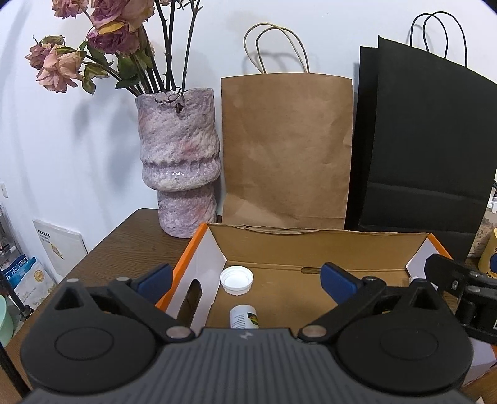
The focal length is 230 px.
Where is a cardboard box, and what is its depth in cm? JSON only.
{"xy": [285, 260], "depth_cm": 31.9}
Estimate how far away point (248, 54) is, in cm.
33.0
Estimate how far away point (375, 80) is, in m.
0.233
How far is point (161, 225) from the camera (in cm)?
40.9
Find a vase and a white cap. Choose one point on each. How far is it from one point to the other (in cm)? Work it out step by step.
Vase: pixel (176, 131), depth ≈ 29.9 cm
White cap: pixel (237, 278), depth ≈ 28.7 cm
Gap in the image plane ≈ 21.3 cm
Depth gap = 29.9 - 28.7 = 1.2 cm
Distance = √(gap in the image plane² + depth gap²) = √(21.3² + 1.2²) = 21.3 cm
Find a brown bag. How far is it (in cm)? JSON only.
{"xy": [287, 125], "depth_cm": 32.4}
